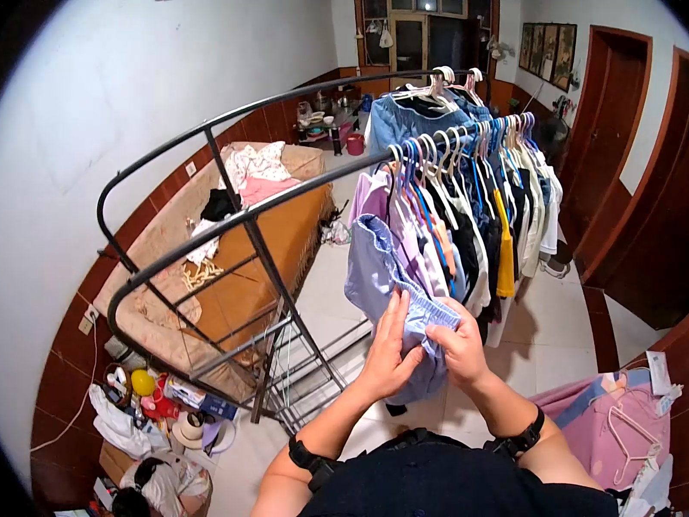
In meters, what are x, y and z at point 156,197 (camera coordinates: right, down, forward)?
(-1.359, -0.458, 1.517)

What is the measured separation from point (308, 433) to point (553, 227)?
0.879 meters

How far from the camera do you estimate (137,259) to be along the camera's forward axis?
1.207 meters

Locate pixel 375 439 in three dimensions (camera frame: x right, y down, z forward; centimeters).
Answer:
(14.7, 94.0, 113.5)

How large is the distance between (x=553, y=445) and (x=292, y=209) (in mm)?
1511

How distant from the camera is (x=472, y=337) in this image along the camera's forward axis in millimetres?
280

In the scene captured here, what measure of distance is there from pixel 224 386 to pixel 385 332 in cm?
111.6

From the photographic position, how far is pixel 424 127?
2.653 feet

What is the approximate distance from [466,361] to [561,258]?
229.7cm

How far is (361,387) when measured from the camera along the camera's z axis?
32.8 centimetres

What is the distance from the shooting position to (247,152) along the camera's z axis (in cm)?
208.0

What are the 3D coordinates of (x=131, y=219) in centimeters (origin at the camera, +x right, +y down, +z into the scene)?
(-148.9, -29.2, 138.2)

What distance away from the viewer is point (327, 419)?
0.323 m

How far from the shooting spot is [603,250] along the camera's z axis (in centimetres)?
123.7

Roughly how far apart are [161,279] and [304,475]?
5.404 ft

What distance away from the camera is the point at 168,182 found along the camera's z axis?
5.298 ft

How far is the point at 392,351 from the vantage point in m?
0.331

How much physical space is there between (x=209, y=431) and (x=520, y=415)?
1.648 metres
